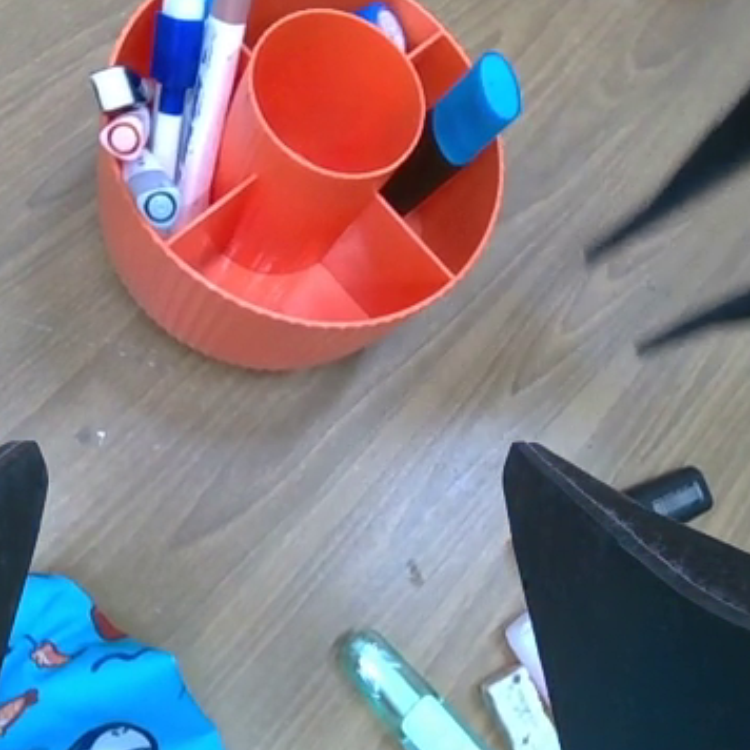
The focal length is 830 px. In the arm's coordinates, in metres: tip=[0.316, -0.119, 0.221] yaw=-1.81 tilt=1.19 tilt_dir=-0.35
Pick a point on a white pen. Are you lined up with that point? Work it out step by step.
White pen: at (224, 36)
Where the gripper would land if lowered vertically: (154, 546)
Gap right in the image: about 0.003 m
Gap up in the image: about 0.158 m
Image right, in the arm's axes = (cos(yaw), sin(yaw)) = (cos(-1.81), sin(-1.81)) = (-0.237, -0.972)
Image up, in the arm's axes = (-sin(yaw), cos(yaw)) = (0.972, -0.237)
Move = gap right * image right + gap up * image up = 0.003 * (-0.237, -0.972) + 0.158 * (0.972, -0.237) = (0.153, -0.040) m
Target = tip + move = (0.316, -0.119) + (0.153, -0.040) = (0.469, -0.159) m
Distance to move = sqrt(0.153^2 + (-0.040)^2) = 0.158 m
Lined up (within 0.02 m)? 0.158 >= 0.02, so no
